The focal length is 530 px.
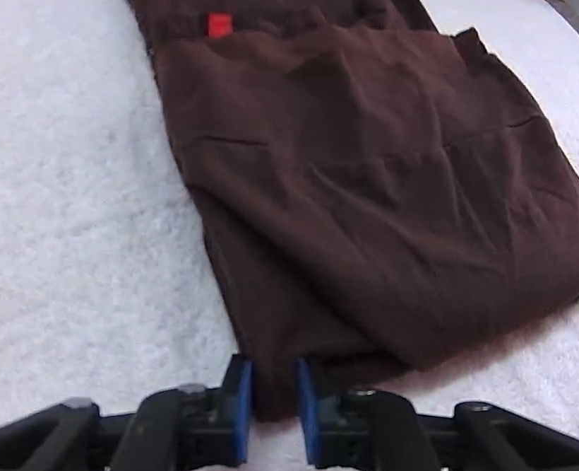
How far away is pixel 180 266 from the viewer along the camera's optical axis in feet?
0.626

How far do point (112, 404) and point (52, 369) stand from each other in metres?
0.023

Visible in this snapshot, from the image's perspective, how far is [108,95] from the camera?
230 millimetres

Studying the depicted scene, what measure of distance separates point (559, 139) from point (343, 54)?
19.8 cm

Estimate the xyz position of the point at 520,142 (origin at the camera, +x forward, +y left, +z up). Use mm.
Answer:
(253, -121, 49)

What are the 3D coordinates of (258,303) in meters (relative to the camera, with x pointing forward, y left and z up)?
(0.173, 0.010, -0.023)

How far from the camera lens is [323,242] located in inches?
7.13

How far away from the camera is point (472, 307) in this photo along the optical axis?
19.2 cm

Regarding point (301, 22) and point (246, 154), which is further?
point (301, 22)

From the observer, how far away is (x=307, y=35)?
254 millimetres

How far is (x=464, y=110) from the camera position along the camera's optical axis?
0.257 m

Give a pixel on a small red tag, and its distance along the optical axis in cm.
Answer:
(219, 27), 24.5 cm

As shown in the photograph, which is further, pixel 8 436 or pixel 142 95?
pixel 142 95

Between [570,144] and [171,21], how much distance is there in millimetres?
287

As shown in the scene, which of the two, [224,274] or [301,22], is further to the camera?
[301,22]

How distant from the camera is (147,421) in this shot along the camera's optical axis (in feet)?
0.284

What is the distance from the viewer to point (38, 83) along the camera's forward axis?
0.730 feet

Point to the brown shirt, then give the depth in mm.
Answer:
[329, 121], 226 mm

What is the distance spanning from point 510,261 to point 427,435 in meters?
0.139
